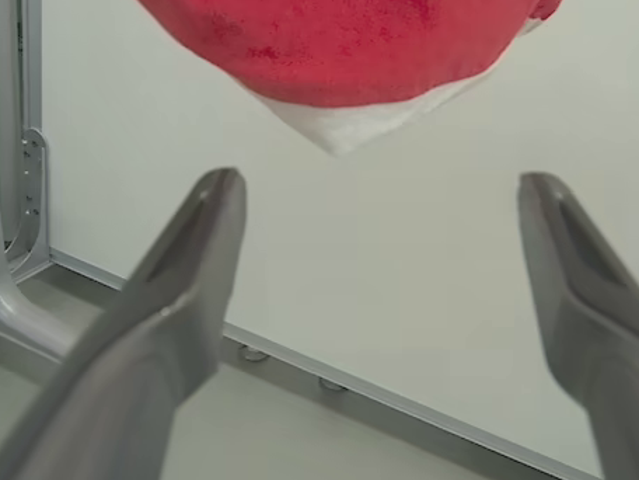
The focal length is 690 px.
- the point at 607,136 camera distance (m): 0.569
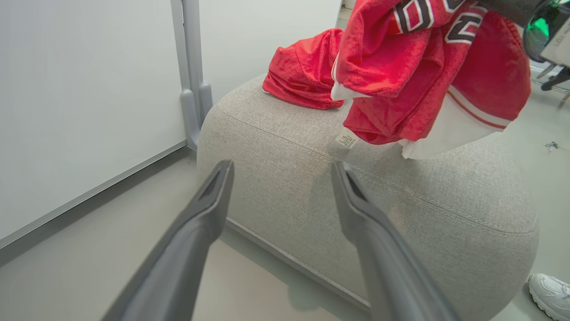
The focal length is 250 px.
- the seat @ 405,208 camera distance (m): 0.319
